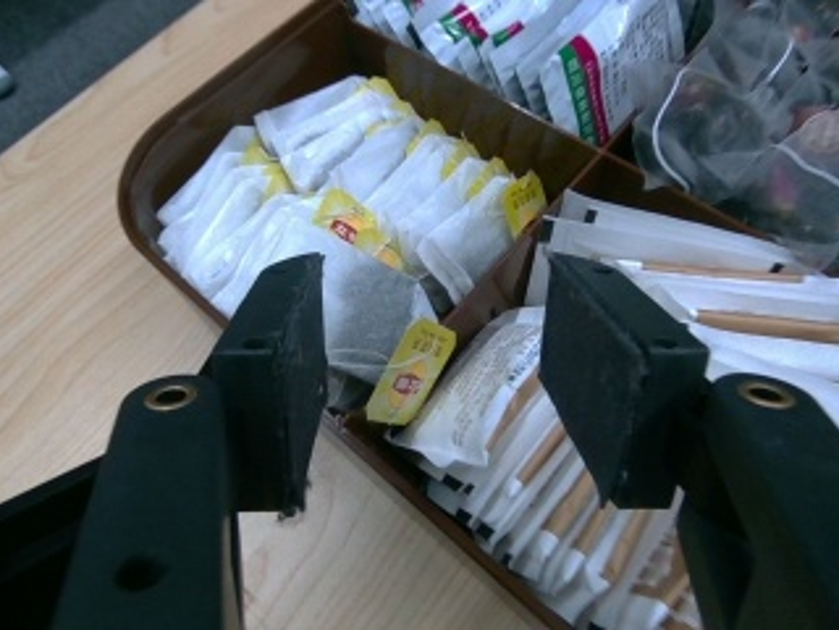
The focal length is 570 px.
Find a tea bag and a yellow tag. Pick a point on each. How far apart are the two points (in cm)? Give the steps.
Tea bag: pixel (368, 316), depth ≈ 17.8 cm
Yellow tag: pixel (410, 371), depth ≈ 16.5 cm
Offset in the image plane ≈ 2.0 cm
Depth offset = 17.8 - 16.5 = 1.3 cm
Straight-line distance = sqrt(offset in the image plane^2 + depth offset^2) = sqrt(2.0^2 + 1.3^2) = 2.4 cm
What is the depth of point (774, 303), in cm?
15.9
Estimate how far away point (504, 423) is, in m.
0.153
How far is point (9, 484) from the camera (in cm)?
21.4
